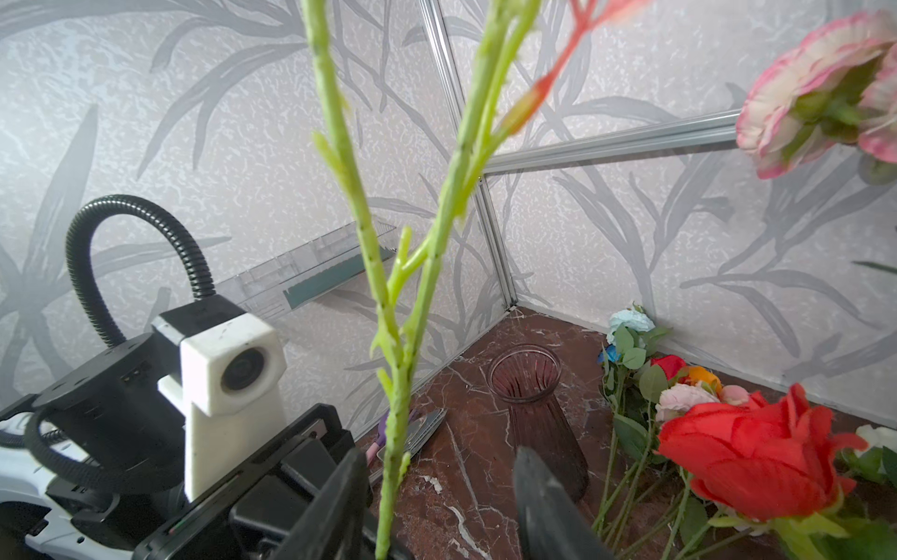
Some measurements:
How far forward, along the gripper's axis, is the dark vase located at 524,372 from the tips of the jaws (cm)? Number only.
28.7
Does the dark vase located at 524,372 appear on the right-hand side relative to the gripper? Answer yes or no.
yes
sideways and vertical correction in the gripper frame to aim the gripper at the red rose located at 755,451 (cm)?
right by 15.6 / down by 5.0
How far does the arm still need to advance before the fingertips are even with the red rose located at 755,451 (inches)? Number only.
1.5
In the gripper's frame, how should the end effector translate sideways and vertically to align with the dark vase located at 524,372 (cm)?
right by 13.0 / down by 22.4
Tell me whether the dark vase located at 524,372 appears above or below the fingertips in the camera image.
above
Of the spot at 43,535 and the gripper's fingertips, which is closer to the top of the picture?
the gripper's fingertips
